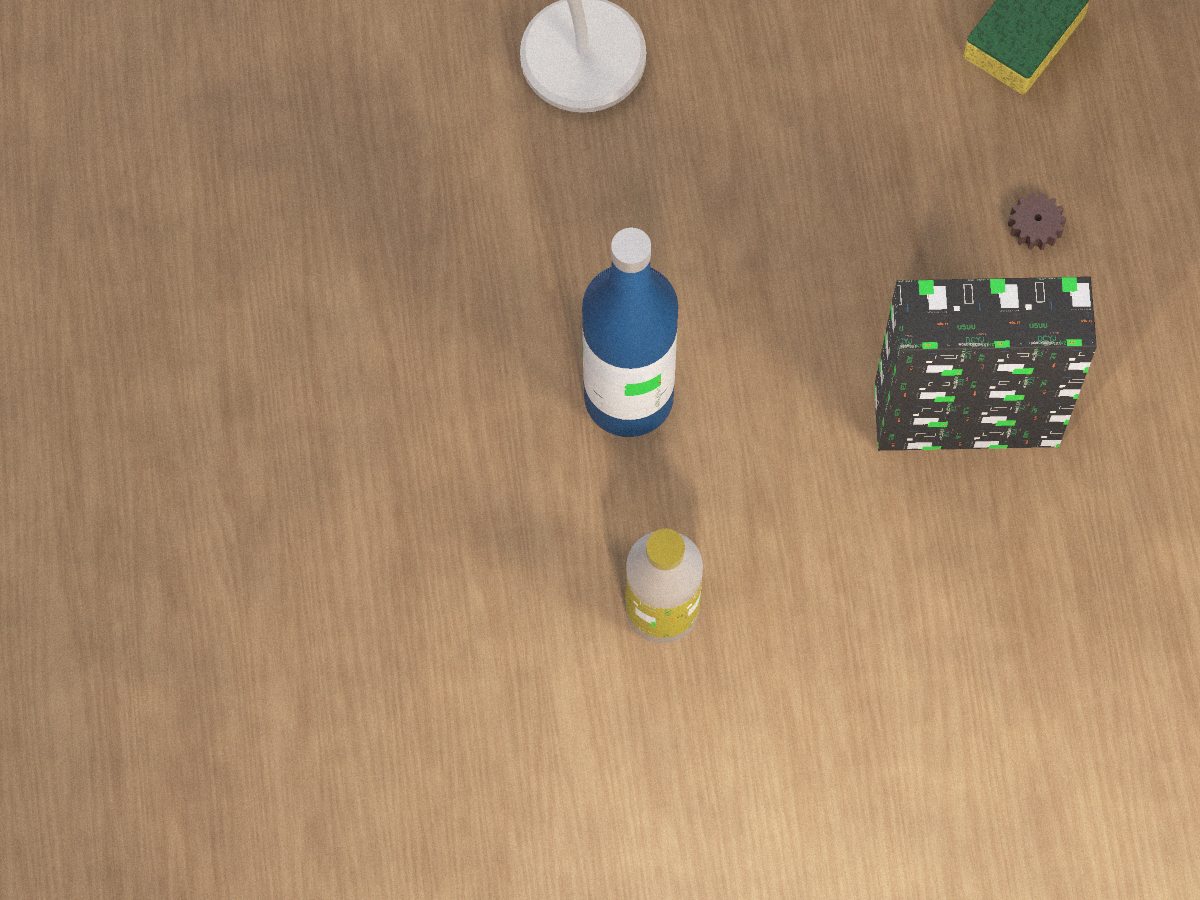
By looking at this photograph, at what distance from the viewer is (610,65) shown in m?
2.703

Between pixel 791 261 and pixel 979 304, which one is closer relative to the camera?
pixel 979 304

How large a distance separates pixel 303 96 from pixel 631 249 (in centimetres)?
50.4

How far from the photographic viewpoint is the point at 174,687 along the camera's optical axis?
252.1 cm

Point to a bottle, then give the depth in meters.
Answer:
[663, 586], 2.422 meters

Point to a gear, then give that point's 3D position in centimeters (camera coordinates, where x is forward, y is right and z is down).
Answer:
(1036,221), at (265.1, 37.5, -19.6)

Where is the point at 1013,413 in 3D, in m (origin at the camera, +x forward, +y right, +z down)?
(2.518, 0.337, -0.030)

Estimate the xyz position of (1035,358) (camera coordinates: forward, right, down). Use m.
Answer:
(2.410, 0.340, -0.071)

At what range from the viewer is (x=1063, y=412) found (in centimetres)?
251.9

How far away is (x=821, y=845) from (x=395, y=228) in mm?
649

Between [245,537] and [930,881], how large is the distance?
24.76 inches

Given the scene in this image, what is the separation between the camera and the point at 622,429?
8.472 feet

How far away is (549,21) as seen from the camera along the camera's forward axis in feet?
8.921

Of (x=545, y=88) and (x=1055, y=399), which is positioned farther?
(x=545, y=88)

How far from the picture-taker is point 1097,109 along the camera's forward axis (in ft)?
8.880

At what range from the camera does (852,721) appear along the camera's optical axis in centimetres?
250.9

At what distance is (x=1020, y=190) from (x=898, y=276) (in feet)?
0.445

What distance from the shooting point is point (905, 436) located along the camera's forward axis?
256.2cm
